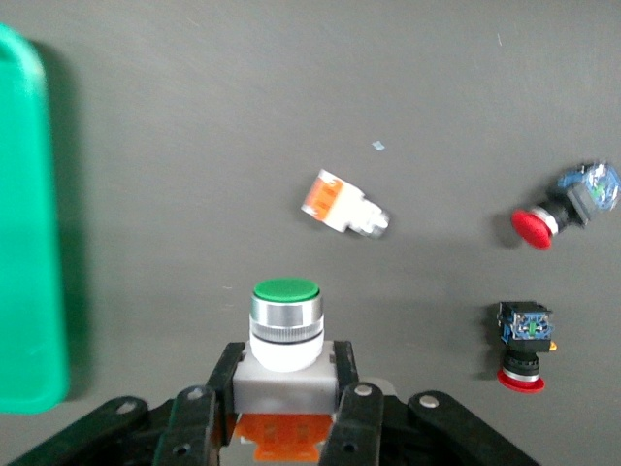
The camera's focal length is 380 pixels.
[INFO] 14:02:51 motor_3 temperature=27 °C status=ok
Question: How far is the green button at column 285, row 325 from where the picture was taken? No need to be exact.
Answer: Approximately 13 cm.

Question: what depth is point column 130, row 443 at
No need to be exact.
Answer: Approximately 10 cm.

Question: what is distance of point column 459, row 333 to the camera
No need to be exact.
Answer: Approximately 35 cm.

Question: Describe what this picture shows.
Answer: A black gripper holds a green-topped push button with a white and orange body above a grey surface, where two red-topped buttons, a small white and orange part and the edge of a green tray can also be seen.

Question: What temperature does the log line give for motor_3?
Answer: The log gives 27 °C for motor_3.

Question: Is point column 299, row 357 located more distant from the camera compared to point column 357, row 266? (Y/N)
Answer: N.

